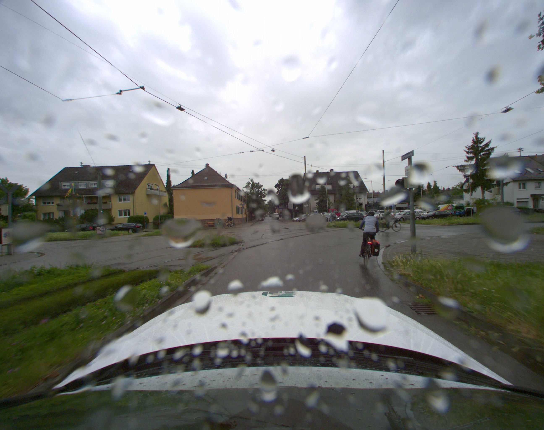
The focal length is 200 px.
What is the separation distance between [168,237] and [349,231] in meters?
15.1

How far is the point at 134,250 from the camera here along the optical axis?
10903 mm

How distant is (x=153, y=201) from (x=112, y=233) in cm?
2357

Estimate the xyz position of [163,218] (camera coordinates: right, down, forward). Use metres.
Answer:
(-18.32, 0.83, 33.30)

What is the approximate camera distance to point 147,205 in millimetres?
41586

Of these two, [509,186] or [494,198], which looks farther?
[509,186]

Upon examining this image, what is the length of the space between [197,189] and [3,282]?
1228 inches

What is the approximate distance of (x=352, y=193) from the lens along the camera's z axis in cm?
5238

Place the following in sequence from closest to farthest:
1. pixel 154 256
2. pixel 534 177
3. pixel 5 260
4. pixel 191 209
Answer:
pixel 154 256
pixel 5 260
pixel 191 209
pixel 534 177

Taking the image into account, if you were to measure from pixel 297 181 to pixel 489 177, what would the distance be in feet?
136

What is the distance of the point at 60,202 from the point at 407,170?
180 ft

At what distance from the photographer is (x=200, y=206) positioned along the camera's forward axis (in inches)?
1352

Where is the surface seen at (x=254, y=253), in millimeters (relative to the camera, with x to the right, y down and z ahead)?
(-862, 1586, 8211)

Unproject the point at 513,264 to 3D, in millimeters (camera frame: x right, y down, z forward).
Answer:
(5563, 1157, 4760)

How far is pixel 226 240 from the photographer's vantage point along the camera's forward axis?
11410 millimetres

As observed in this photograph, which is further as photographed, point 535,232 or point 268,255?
point 535,232

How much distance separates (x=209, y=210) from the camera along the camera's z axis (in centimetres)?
3444

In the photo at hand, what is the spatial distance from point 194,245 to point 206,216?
81.9 ft

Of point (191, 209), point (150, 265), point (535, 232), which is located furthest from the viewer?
point (191, 209)

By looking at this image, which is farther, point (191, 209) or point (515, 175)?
point (515, 175)

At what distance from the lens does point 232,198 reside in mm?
34617

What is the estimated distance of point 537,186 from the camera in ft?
126

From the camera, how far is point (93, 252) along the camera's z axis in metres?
10.7
